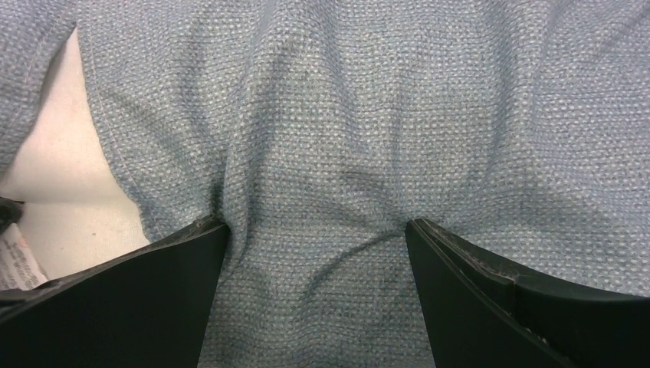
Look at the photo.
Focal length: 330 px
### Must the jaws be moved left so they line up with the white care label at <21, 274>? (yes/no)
Yes.

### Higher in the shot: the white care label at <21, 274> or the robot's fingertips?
The robot's fingertips.

